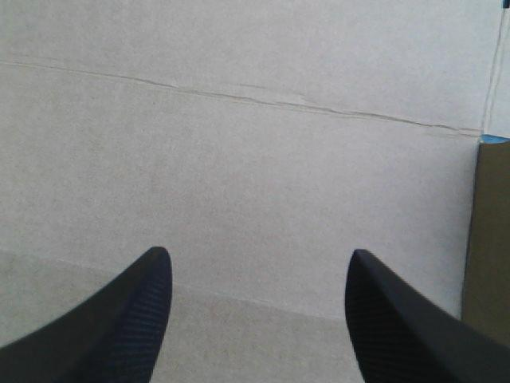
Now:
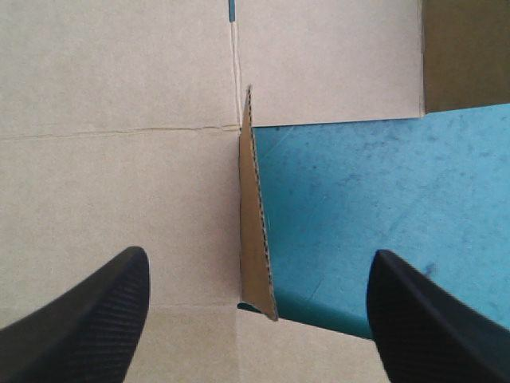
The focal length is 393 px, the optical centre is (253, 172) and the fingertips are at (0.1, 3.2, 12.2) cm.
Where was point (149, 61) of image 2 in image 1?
[389, 34]
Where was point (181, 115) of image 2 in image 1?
[412, 105]
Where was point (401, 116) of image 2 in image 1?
out of view
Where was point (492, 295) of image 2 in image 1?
out of view
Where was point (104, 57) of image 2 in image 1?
[335, 19]
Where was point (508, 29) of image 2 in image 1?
out of view
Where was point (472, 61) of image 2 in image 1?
out of view
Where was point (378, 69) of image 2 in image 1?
out of view
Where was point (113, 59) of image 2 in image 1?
[345, 24]
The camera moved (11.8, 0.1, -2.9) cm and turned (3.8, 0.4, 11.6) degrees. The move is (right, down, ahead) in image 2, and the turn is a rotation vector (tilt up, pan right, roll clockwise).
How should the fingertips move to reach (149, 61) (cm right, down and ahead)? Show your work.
Same point in image 1: (389, 34)
Lens distortion: small
With the camera's turn undone = (389, 34) rotated by (-3.8, -0.4, -11.6) degrees = (356, 39)
Parallax in x = 356 - 149 = 207 px
Pixels from centre = 356 - 253 = 103 px
Depth = (focal length * move right - pixels from centre * move ahead) / parallax = (393 * 11.8 - 103 * (-2.9)) / 207 = (4637.4 - (-298.7)) / 207 = 4936.1 / 207 = 23.8 cm
Right of the camera = (x - centre x) * depth / focal length = (149 - 253) * 23.8 / 393 = -6.3 cm
Down from the camera = (y - centre y) * depth / focal length = (61 - 172) * 23.8 / 393 = -6.7 cm
From the fingertips = (right, down, depth) - fingertips = (-6.3, -6.7, 23.8) - (0.1, 3.2, 12.2) = (-6.4, -9.9, 11.6) cm
Between the fingers? no
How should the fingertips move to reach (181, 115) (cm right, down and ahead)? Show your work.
Same point in image 1: (412, 105)
Lens distortion: small
With the camera's turn undone = (412, 105) rotated by (-3.8, -0.4, -11.6) degrees = (393, 102)
Parallax in x = 393 - 181 = 212 px
Pixels from centre = 393 - 253 = 140 px
Depth = (focal length * move right - pixels from centre * move ahead) / parallax = (393 * 11.8 - 140 * (-2.9)) / 212 = (4637.4 - (-406)) / 212 = 5043.4 / 212 = 23.8 cm
Right of the camera = (x - centre x) * depth / focal length = (181 - 253) * 23.8 / 393 = -4.4 cm
Down from the camera = (y - centre y) * depth / focal length = (115 - 172) * 23.8 / 393 = -3.5 cm
From the fingertips = (right, down, depth) - fingertips = (-4.4, -3.5, 23.8) - (0.1, 3.2, 12.2) = (-4.5, -6.7, 11.6) cm
Between the fingers? no
